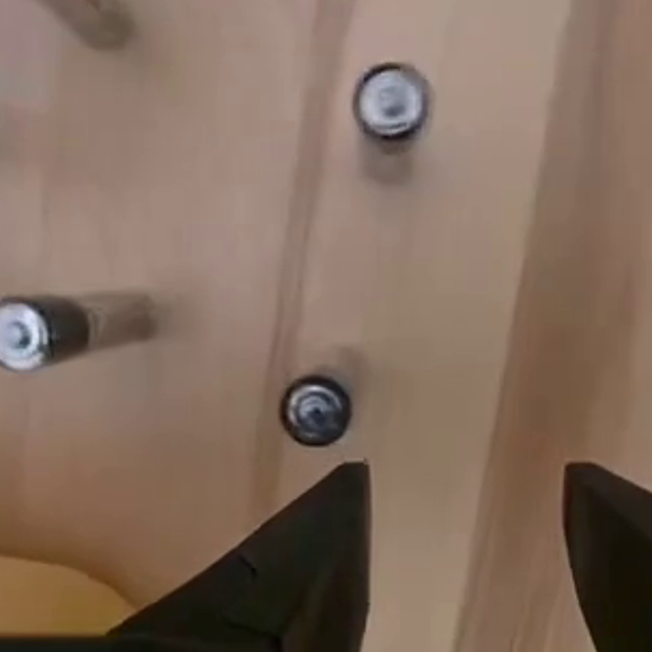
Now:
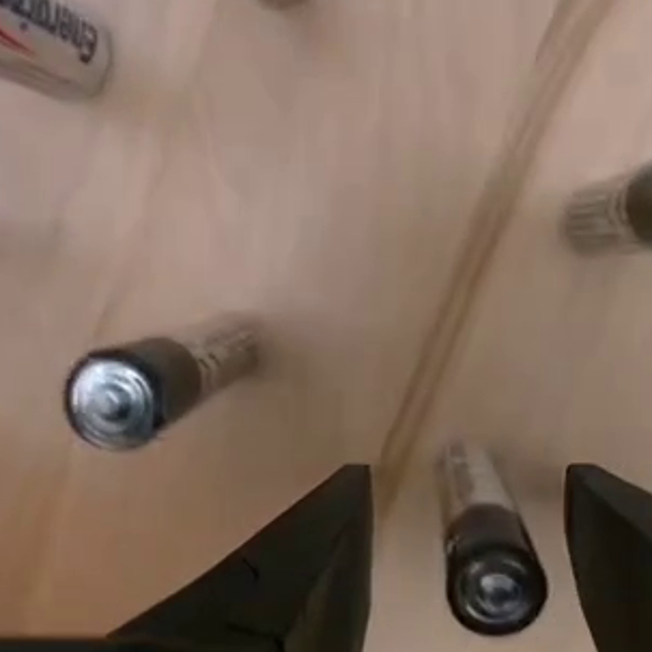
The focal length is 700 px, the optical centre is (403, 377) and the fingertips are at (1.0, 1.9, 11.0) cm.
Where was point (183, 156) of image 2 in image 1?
[62, 179]
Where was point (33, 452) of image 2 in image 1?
out of view
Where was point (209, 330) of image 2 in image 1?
[98, 294]
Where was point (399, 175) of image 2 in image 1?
[230, 154]
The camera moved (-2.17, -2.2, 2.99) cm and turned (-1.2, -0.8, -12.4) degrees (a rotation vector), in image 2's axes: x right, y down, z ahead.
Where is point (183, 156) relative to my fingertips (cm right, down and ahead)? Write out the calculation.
Match in image 1: (62, 179)
Lens distortion: small
With the camera's turn undone = (62, 179) rotated by (1.2, 0.8, 12.4) degrees = (123, 97)
Disparity in x = 123 − 183 = -60 px
Pixels from centre = 123 − 403 = -280 px
Depth = (focal length × move right − pixels from centre × move ahead) ÷ disparity = (700 × (-2.17) − (-280) × 2.99) ÷ (-60) = (-1519 − (-837.2)) ÷ (-60) = -681.8 ÷ (-60) = 11.4 cm
Right of the camera = (x − centre x) × depth ÷ focal length = (183 − 403) × 11.4 ÷ 700 = -3.6 cm
Down from the camera = (y − centre y) × depth ÷ focal length = (156 − 377) × 11.4 ÷ 700 = -3.6 cm
From the fingertips = (right, down, depth) − fingertips = (-3.6, -3.6, 11.4) − (1.0, 1.9, 11.0) = (-4.6, -5.5, 0.4) cm
Would the fingertips close on that exact spot? no
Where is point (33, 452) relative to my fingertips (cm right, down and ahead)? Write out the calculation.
Match in image 1: out of view, so can't triangulate
Estimated depth ≈ 11.8 cm
Right of the camera = (x − centre x) × depth ÷ focal length = (33 − 403) × 11.8 ÷ 700 = -6.2 cm
Down from the camera = (y − centre y) × depth ÷ focal length = (452 − 377) × 11.8 ÷ 700 = 1.3 cm
From the fingertips = (right, down, depth) − fingertips = (-6.2, 1.3, 11.8) − (1.0, 1.9, 11.0) = (-7.2, -0.6, 0.8) cm
Would the fingertips close on that exact spot? no
